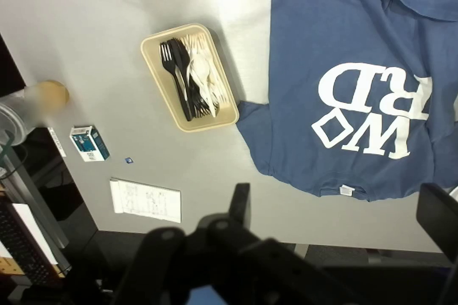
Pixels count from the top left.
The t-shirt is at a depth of 683 mm.
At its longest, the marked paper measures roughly 217 mm.
